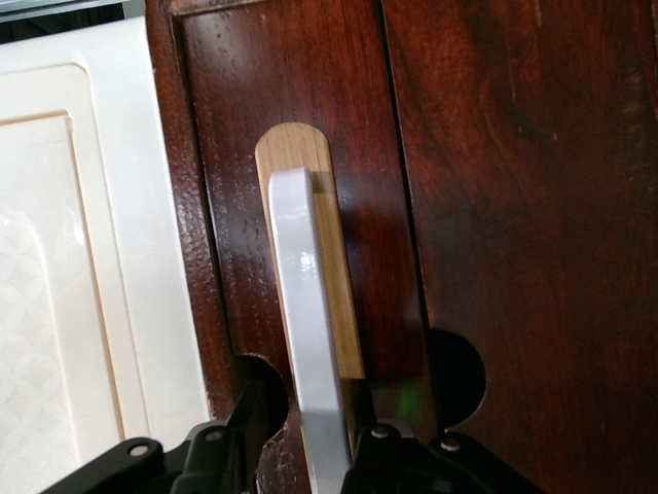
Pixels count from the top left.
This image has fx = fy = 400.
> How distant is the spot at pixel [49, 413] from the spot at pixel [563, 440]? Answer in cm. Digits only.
22.0
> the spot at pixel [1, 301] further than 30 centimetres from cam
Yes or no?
no
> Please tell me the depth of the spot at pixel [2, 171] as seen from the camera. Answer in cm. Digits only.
16.9
